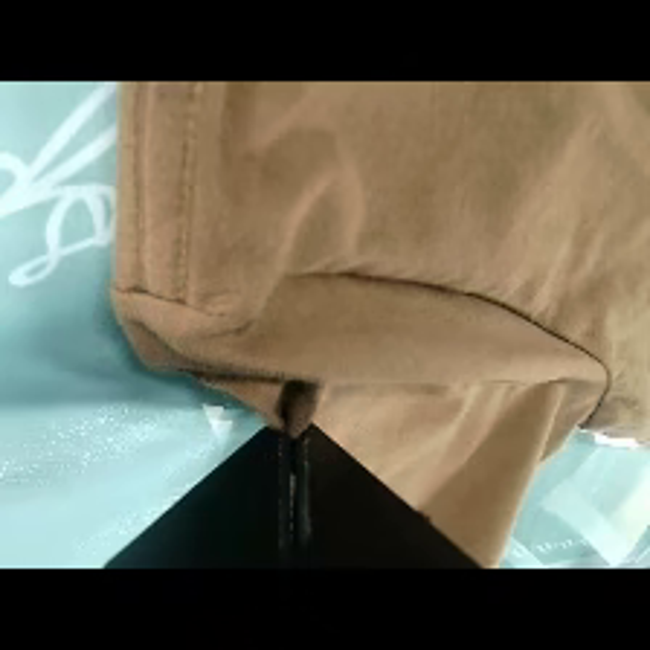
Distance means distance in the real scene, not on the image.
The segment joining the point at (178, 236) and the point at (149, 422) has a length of 48 millimeters.
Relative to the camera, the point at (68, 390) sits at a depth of 132 millimeters.
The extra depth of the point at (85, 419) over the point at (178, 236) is 20 millimeters.
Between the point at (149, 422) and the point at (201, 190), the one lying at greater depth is the point at (149, 422).
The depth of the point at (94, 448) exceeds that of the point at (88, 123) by 42 millimeters.
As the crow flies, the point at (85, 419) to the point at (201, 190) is 54 millimeters.
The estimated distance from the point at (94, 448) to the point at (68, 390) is 19 millimeters.
